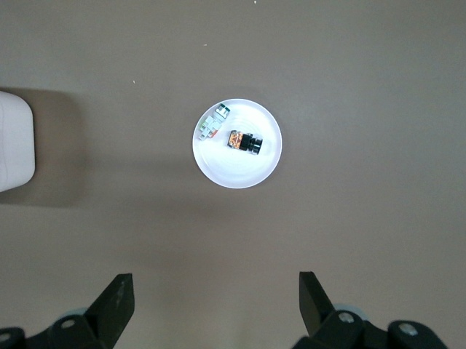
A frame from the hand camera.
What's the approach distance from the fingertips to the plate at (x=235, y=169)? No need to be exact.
around 45 centimeters
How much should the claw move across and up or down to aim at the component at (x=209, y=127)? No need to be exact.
4 centimeters to the left and 11 centimeters up
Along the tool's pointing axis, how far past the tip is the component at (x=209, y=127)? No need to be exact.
around 41 centimeters
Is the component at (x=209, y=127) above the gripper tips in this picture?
yes
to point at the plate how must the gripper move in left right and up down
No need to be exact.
2 centimeters to the right and 2 centimeters up
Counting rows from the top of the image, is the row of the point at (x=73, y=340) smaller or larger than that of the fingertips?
larger
